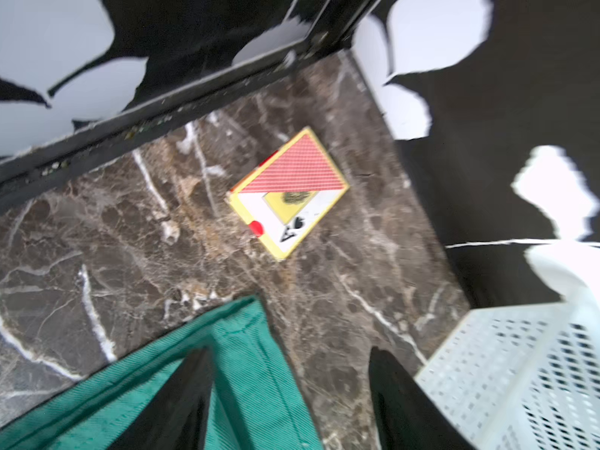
<question>I want the depth gap: how far behind the spot at pixel (x=198, y=128) is the spot at pixel (x=524, y=174)? Reply in plain English.</question>
<answer>The extra depth of the spot at pixel (x=524, y=174) over the spot at pixel (x=198, y=128) is 4.3 cm.</answer>
<question>what depth is the spot at pixel (x=360, y=165) at
Reply in plain English.</question>
<answer>Measured from the camera, the spot at pixel (x=360, y=165) is 27.2 cm away.</answer>
<question>What is the depth value of the spot at pixel (x=414, y=326)? Reply in plain English.</question>
<answer>Seen from the camera, the spot at pixel (x=414, y=326) lies at a depth of 28.7 cm.</answer>
<question>Can you estimate how far the spot at pixel (x=234, y=401) is from the spot at pixel (x=282, y=323)? Reply in plain English.</question>
<answer>The segment joining the spot at pixel (x=282, y=323) and the spot at pixel (x=234, y=401) has a length of 6.5 cm.</answer>
<question>How far is the spot at pixel (x=246, y=46) from where the picture was taken? Reply in plain English.</question>
<answer>The spot at pixel (x=246, y=46) lies at roughly 24.3 cm from the camera.</answer>
<question>Work out how far the spot at pixel (x=282, y=323) is from the camera's viewpoint. Reply in plain English.</question>
<answer>In camera coordinates, the spot at pixel (x=282, y=323) has a depth of 22.3 cm.</answer>
<question>Between the spot at pixel (x=246, y=46) and the spot at pixel (x=198, y=128), how far is it? Reply in plain English.</question>
<answer>The direct distance between the spot at pixel (x=198, y=128) and the spot at pixel (x=246, y=46) works out to 10.3 cm.</answer>
